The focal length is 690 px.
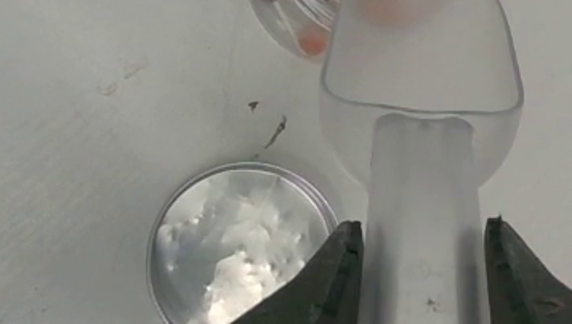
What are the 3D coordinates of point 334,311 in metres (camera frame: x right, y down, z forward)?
(0.007, 0.020, 0.094)

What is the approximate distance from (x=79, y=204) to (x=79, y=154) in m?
0.020

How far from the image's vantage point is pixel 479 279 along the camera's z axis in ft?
0.429

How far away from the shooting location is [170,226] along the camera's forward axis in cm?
31.1

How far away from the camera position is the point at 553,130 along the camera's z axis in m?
0.373

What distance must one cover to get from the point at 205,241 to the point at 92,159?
0.057 m

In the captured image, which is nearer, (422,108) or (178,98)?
(422,108)

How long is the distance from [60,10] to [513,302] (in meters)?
0.263

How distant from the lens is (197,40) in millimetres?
325

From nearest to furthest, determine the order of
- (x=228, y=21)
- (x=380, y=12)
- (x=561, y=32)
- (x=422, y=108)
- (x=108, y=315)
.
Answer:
(x=422, y=108), (x=380, y=12), (x=108, y=315), (x=228, y=21), (x=561, y=32)

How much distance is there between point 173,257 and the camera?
1.018 feet

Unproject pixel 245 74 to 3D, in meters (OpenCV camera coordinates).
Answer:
(-0.017, -0.040, 0.329)

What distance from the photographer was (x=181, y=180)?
317 millimetres

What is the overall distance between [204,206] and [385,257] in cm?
18.6

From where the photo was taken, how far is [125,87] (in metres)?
0.315

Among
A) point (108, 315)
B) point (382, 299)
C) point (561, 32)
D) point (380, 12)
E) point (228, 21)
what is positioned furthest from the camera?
point (561, 32)

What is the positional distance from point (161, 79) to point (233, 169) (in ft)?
0.163

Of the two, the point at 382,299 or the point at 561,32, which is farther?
the point at 561,32

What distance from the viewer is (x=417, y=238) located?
140 mm

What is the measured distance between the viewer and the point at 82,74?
31.0cm

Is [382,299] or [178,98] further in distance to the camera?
[178,98]

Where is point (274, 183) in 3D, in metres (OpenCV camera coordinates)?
(-0.004, 0.010, 0.325)

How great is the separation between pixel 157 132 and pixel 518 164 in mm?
187
